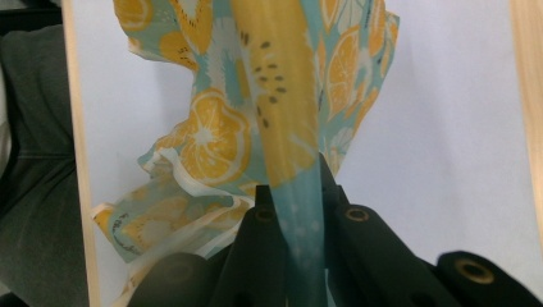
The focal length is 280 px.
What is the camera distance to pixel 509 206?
1.041 ft

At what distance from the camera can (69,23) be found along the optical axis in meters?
0.320

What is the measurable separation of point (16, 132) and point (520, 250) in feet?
2.234

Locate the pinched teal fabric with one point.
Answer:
(301, 211)

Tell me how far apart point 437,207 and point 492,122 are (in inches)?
4.61

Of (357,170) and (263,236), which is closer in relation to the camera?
(263,236)

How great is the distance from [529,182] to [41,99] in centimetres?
65.9

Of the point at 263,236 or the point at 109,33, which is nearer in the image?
the point at 263,236

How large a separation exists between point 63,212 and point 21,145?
0.389ft

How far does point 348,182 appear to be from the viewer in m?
0.319

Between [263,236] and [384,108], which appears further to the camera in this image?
[384,108]

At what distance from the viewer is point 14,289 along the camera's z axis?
40.7 cm

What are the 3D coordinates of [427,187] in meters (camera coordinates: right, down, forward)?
(0.179, 0.039, 0.318)

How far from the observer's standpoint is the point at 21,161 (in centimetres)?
40.7

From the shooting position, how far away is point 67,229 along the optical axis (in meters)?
0.396

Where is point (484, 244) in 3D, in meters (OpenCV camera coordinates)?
(0.246, 0.106, 0.318)

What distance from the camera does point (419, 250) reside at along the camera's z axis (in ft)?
1.045

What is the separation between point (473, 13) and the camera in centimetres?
31.6
